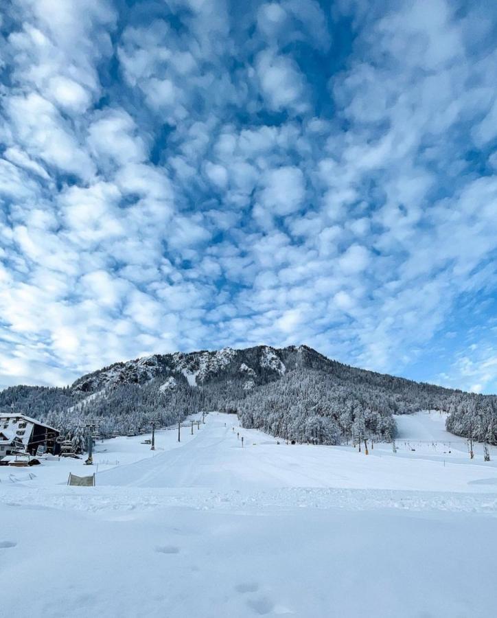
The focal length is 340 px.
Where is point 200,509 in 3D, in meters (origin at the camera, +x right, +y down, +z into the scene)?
(-1.43, 5.94, 10.04)

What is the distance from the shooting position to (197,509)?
10.2 meters

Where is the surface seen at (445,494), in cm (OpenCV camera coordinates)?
(917, 862, 1577)

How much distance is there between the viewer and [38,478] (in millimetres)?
22969

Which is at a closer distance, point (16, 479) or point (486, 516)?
point (486, 516)

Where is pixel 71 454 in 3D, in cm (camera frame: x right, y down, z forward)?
(-2442, 2006, 4691)

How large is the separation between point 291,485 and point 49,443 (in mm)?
57399

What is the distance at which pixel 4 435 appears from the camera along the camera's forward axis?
5428 centimetres

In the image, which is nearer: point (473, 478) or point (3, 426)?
point (473, 478)

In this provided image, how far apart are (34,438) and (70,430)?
14255 millimetres

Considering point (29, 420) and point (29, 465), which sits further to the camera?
point (29, 420)

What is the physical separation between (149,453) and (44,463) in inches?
688

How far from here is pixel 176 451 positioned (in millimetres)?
54594

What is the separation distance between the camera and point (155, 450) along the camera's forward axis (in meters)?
59.1

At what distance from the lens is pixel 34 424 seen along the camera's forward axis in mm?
56344

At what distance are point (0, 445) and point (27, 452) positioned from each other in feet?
16.5

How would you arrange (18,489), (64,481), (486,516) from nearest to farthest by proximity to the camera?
1. (486,516)
2. (18,489)
3. (64,481)

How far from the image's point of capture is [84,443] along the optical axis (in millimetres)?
54500

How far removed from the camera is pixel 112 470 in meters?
26.8

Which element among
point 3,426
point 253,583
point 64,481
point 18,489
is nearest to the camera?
point 253,583

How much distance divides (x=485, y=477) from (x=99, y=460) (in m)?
39.3

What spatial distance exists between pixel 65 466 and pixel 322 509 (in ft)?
105

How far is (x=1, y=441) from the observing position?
5328 centimetres
